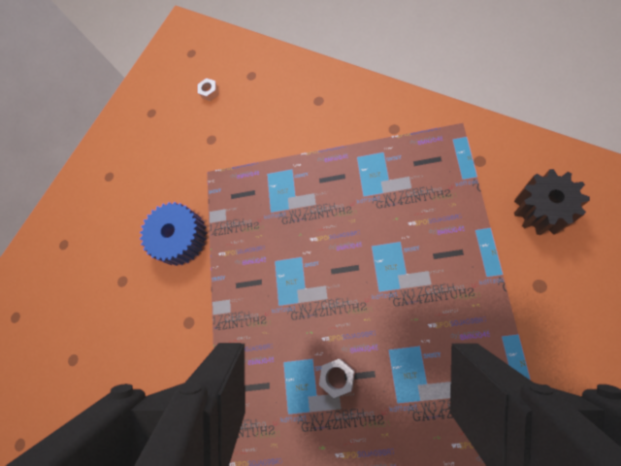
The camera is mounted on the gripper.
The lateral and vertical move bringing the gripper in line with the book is 1.4 cm right and 0.7 cm up.
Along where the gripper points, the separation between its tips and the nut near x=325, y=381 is 6.9 cm.
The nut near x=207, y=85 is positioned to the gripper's left.
